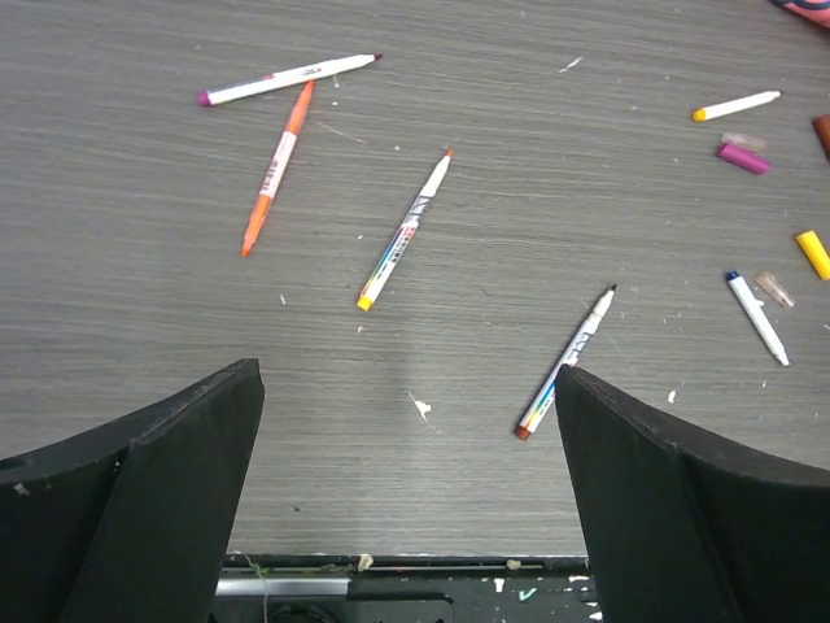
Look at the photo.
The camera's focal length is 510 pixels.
How far must I push the gripper forward so the fingertips line up with the white pen @ 735,282? Reply in plain English.
The along-axis distance from the fingertips to the white pen @ 735,282 works out to 18.7 cm.
Find which of the yellow cap @ 811,252 and the orange pen @ 278,165 is closer to the robot's fingertips. Reply in plain English.
Given the yellow cap @ 811,252 and the orange pen @ 278,165, the closer one to the gripper is the orange pen.
What lateral offset separates the white pen @ 735,282 from the gripper's fingertips? Reply in plain English.
To line the gripper up with the white pen @ 735,282, it needs to move 25.0 cm right.
